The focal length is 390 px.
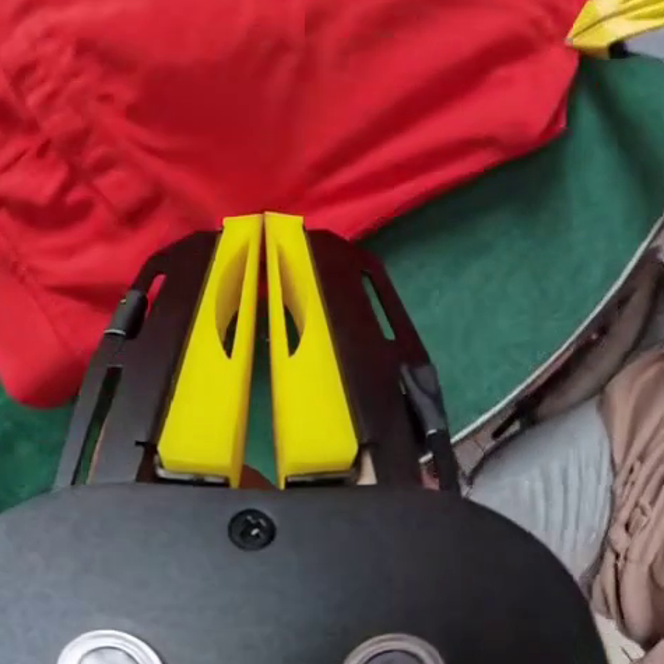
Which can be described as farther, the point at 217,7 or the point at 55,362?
the point at 55,362

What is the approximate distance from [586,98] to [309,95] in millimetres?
265

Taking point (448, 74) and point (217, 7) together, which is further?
point (448, 74)

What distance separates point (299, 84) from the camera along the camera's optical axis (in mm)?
206

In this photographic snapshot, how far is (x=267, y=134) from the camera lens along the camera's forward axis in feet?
0.703

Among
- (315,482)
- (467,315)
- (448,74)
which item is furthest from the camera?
(467,315)

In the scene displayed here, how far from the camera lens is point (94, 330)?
0.751 ft

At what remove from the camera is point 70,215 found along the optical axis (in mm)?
202

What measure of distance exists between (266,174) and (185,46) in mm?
94

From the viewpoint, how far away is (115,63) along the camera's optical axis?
16.7 centimetres

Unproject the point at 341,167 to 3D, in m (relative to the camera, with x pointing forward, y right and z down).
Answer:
(0.236, 0.008, -0.104)

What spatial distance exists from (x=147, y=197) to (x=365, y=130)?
14.6cm

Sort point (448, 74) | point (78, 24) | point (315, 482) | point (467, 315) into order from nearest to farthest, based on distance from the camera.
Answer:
point (315, 482) < point (78, 24) < point (448, 74) < point (467, 315)

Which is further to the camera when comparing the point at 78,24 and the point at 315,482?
the point at 78,24

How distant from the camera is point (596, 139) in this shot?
0.293 m

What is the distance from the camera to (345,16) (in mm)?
195

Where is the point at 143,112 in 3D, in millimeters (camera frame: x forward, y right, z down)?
(186, -109, -125)

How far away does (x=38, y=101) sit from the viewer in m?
0.164

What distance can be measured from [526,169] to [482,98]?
7.8 cm

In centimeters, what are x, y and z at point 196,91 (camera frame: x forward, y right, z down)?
(18.9, -7.7, -13.7)

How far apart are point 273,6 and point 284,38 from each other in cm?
2.2

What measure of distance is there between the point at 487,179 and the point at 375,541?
0.289m

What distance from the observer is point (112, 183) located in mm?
200
